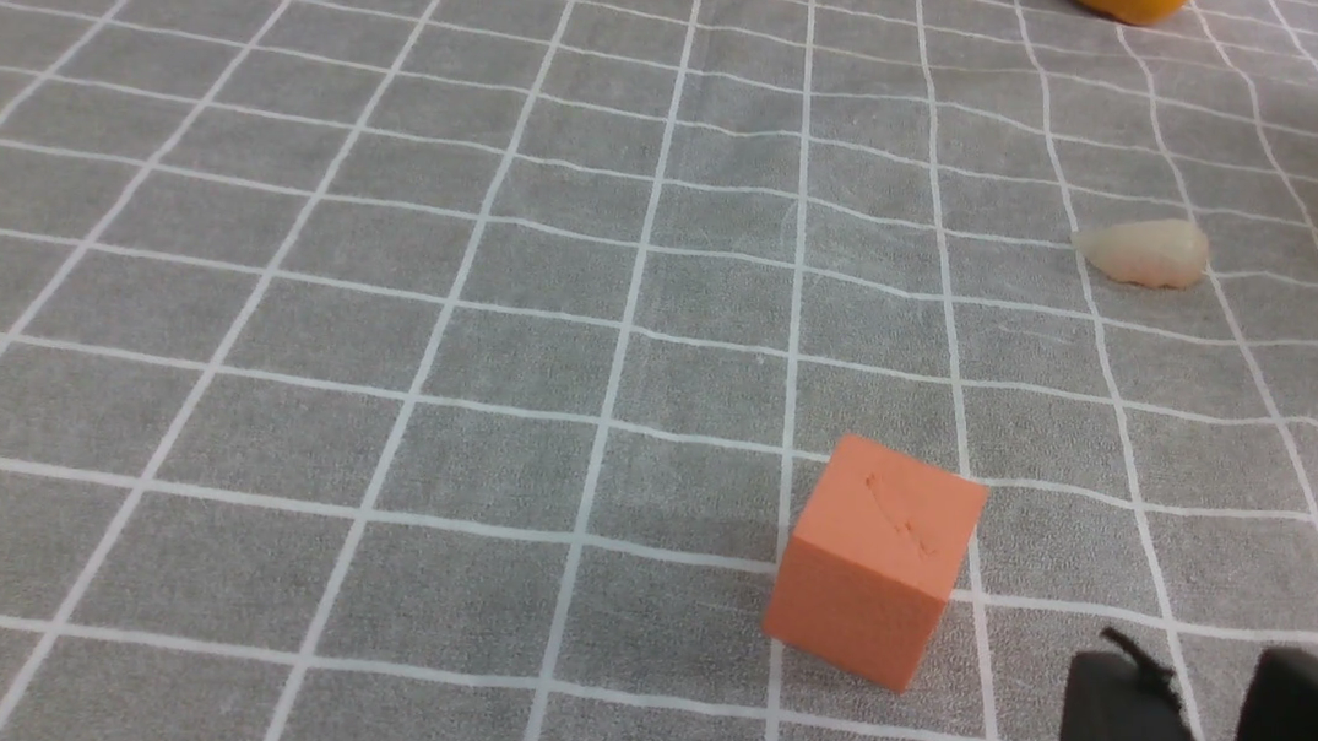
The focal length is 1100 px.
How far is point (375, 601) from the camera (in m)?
0.229
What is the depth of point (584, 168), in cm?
35.7
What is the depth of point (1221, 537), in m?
0.297
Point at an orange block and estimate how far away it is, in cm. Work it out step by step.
Position in the image: (876, 550)
Edges: (830, 662), (914, 459)
Size in the image = sqrt((914 - 830)^2 + (662 - 459)^2) = 220 px
Actual size: about 4.8 cm
Depth = focal length * actual size / size in the image = 1100 * 4.8 / 220 = 24.0 cm
